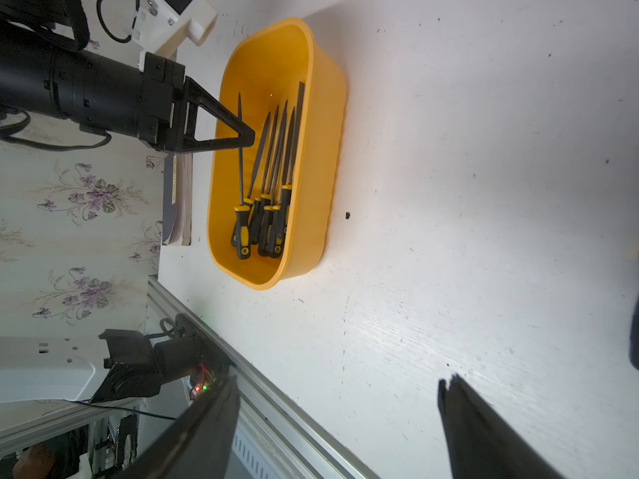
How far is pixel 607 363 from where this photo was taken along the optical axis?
148 millimetres

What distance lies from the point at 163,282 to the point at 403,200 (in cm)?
58.8

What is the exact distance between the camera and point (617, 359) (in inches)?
5.71

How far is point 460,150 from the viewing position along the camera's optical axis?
7.97 inches

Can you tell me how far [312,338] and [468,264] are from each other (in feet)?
0.61

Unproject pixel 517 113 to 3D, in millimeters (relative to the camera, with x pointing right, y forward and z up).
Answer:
(137, 178, 81)

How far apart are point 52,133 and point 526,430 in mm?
804

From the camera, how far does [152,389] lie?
0.41 meters

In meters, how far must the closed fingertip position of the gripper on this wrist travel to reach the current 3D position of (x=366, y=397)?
0.19

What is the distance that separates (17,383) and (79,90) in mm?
316

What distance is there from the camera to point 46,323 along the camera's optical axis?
57.9cm

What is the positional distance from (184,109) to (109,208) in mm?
508

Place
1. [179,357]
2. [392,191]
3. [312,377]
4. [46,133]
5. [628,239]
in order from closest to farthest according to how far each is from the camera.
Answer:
1. [628,239]
2. [392,191]
3. [312,377]
4. [179,357]
5. [46,133]

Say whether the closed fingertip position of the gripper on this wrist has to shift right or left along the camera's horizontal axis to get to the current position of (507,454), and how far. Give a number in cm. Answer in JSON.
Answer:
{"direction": "right", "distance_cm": 3.8}

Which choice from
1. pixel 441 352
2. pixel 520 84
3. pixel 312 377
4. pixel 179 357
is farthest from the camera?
pixel 179 357

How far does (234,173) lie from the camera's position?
354 millimetres

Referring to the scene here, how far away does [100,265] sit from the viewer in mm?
623

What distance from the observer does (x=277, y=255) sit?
0.33 meters

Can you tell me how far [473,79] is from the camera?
0.20m

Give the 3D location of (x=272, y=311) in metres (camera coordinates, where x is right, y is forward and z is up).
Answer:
(-0.060, 0.356, -0.088)

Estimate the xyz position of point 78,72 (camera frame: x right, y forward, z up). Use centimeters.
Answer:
(-18.0, 21.0, 11.7)

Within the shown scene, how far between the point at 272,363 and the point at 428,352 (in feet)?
0.70

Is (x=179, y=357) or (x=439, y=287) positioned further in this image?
(x=179, y=357)

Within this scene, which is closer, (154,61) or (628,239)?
(628,239)

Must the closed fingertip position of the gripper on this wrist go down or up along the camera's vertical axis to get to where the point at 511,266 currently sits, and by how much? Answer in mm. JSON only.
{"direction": "up", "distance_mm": 33}

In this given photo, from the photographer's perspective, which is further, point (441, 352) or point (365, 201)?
point (365, 201)

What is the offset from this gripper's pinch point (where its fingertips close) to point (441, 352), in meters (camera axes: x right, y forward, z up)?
(0.093, 0.115, -0.034)
